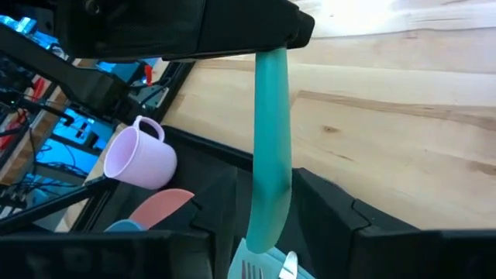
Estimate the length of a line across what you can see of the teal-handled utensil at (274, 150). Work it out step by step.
True size ≈ 1.5 cm
Endpoints: (254, 149), (290, 151)
Apparent size = √((290 − 254)² + (151 − 149)²) = 36 px
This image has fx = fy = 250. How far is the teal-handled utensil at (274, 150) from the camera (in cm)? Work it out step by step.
Distance = focal length × true size / apparent size = 250 × 1.5 / 36 = 10.4 cm
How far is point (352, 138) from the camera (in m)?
0.287
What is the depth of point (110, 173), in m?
0.388
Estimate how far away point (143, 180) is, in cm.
40.6
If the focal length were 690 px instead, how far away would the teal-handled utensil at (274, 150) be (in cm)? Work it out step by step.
Distance = focal length × true size / apparent size = 690 × 1.5 / 36 = 28.8 cm
